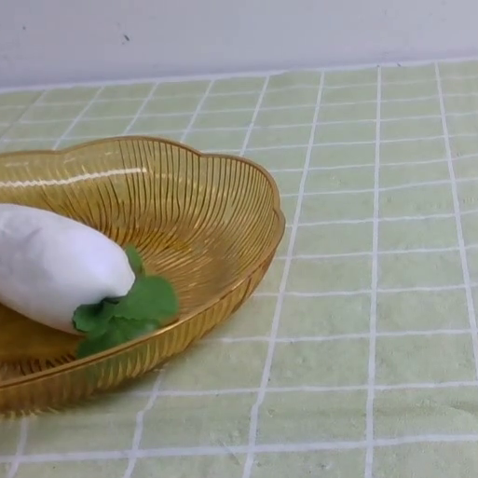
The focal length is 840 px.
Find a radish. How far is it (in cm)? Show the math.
Position in the image: (26, 254)
Opposite edges: (32, 318), (89, 226)
Size in the image = sqrt((89 - 32)^2 + (318 - 226)^2) = 108 px
True size: about 5.1 cm
Distance = focal length * true size / size in the image = 840 * 5.1 / 108 = 39.7 cm
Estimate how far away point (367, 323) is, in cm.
41.0
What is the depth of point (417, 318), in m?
0.409
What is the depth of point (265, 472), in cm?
33.0
